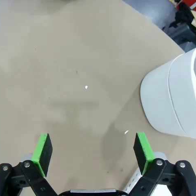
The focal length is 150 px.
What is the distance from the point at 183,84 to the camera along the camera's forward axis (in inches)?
6.05

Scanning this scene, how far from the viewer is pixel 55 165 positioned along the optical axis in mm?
227

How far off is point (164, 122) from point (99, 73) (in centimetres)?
13.7

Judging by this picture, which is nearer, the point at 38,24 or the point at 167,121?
the point at 167,121

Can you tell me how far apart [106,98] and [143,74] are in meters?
0.088

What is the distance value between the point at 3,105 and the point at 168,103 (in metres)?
0.262

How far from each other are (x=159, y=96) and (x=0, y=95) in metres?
0.263

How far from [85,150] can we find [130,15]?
0.288 m

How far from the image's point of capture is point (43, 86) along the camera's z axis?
0.782 feet

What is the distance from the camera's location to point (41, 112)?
0.233 m

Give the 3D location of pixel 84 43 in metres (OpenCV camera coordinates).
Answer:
(-0.025, -0.100, 0.260)

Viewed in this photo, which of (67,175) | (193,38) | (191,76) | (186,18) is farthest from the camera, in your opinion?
(193,38)

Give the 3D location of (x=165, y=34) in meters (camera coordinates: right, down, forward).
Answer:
(0.154, -0.149, 0.299)

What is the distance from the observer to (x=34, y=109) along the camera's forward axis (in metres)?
0.232

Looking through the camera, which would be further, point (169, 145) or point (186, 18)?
point (186, 18)

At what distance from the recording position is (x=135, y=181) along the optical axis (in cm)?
23.0

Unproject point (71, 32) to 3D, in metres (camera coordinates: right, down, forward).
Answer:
(-0.049, -0.122, 0.258)

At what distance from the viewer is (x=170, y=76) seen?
182mm

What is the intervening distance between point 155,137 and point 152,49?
179mm

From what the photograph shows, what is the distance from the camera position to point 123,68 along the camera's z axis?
0.268m

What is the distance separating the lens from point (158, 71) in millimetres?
225

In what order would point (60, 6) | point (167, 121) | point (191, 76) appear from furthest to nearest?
point (60, 6), point (167, 121), point (191, 76)

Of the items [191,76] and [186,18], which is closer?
[191,76]
